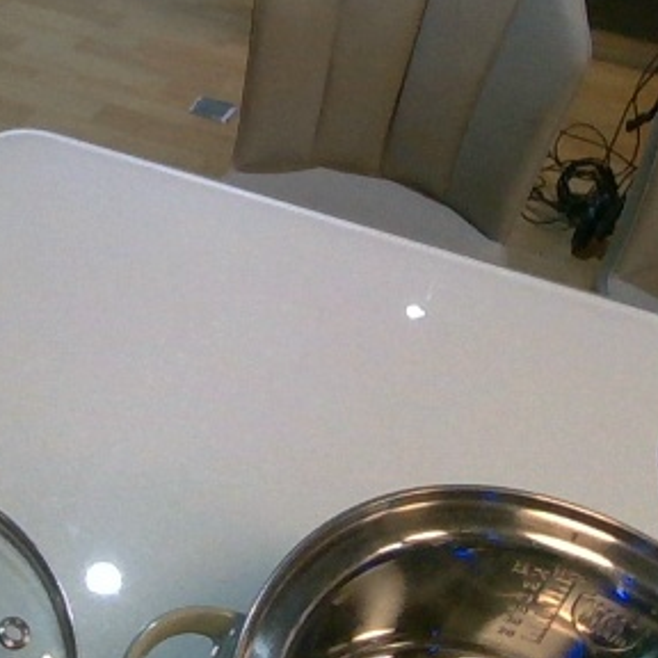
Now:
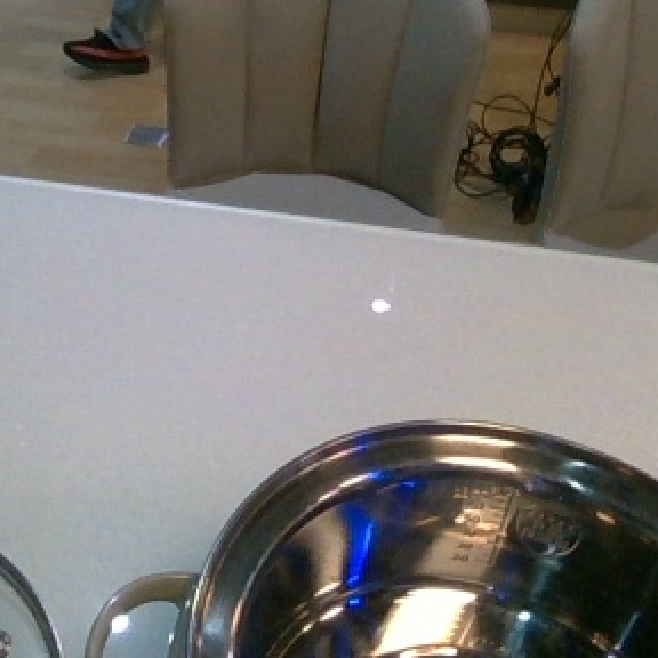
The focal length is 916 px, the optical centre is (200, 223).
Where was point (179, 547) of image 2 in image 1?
[211, 565]
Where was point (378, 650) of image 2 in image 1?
out of view
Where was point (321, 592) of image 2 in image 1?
[360, 638]
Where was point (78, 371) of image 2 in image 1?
[128, 356]
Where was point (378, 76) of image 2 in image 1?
[463, 89]
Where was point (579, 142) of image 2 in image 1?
out of view
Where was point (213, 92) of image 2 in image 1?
[292, 80]
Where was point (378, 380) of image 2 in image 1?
[432, 415]
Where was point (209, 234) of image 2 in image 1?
[276, 232]
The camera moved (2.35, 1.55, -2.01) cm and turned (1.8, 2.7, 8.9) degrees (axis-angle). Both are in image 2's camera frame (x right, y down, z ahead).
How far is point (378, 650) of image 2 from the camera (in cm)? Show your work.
In image 1: out of view, so can't triangulate
Depth ≈ 39.9 cm
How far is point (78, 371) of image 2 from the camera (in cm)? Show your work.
In image 1: (128, 356)
Lens distortion: small
With the camera's turn undone = (128, 356) rotated by (-1.8, -2.7, -8.9) degrees = (108, 399)
Shift in x = 108 - 78 = 30 px
Pixels from centre = 108 - 200 = -92 px
Depth = (focal length * move right - pixels from centre * move ahead) / shift = (916 * 2.35 - (-92) * (-2.01)) / 30 = (2152.6 - 184.92) / 30 = 1967.68 / 30 = 65.6 cm
